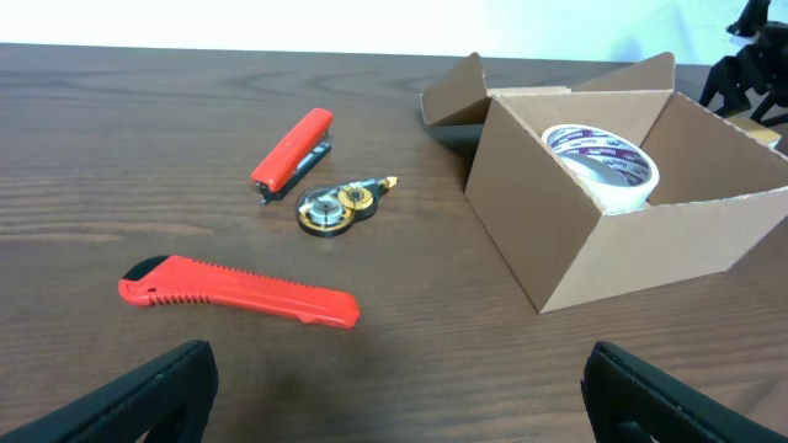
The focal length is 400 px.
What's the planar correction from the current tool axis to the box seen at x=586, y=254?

Right 4.5 in, down 2.0 in.

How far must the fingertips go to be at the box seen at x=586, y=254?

7.3 in.

